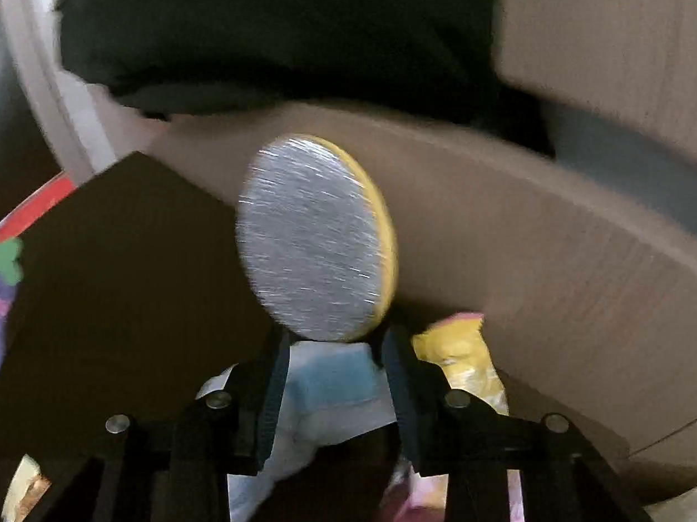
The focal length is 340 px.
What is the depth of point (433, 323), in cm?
18.6
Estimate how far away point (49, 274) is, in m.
0.253
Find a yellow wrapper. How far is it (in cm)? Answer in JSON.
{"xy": [464, 359], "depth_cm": 13.2}
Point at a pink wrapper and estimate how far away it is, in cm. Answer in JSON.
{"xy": [414, 514], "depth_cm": 10.9}
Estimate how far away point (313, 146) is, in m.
0.151
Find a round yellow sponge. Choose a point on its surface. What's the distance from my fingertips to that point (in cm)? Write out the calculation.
Where the fingertips would meet: at (338, 339), depth ~ 12.9 cm
Round yellow sponge: at (316, 242), depth ~ 15.9 cm
Forward = object depth - fingertip depth = 15.9 - 12.9 = 3.0 cm
Right of the fingertips ~ -1.0 cm
Down from the fingertips ~ -3.8 cm
Total distance = sqrt(forward**2 + right**2 + down**2) = sqrt(3.0**2 + (-1.0)**2 + (-3.8)**2) = 4.9 cm
